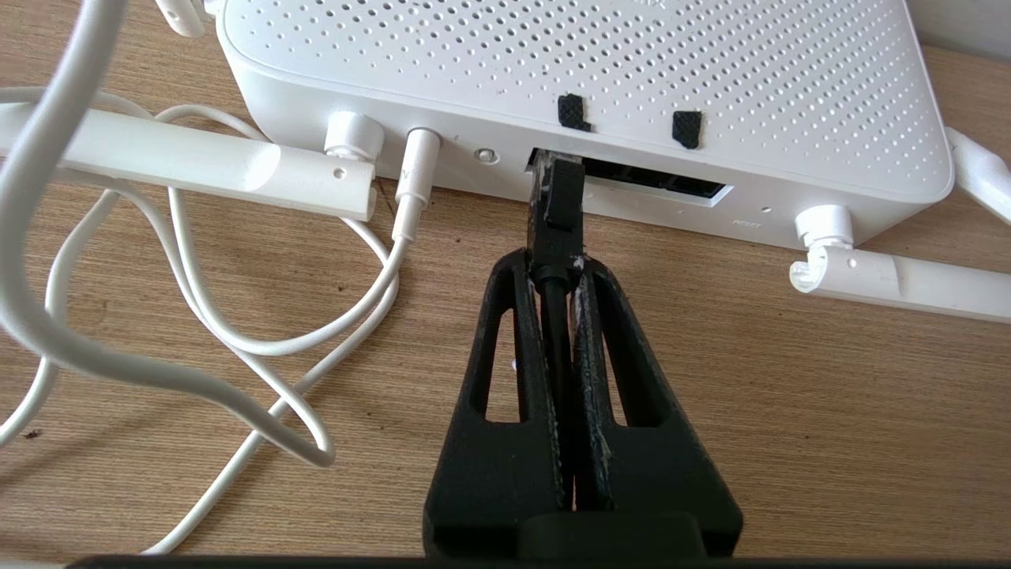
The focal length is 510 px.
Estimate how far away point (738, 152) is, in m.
0.12
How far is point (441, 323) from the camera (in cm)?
13.2
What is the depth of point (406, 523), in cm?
11.4
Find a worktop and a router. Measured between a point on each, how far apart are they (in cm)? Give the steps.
Worktop: pixel (790, 412), depth: about 13.9 cm
Router: pixel (584, 88), depth: about 11.6 cm
Offset across the image: about 10.0 cm
Depth offset = 13.9 - 11.6 = 2.3 cm
Distance = sqrt(offset across the image^2 + depth offset^2) = sqrt(10.0^2 + 2.3^2) = 10.3 cm
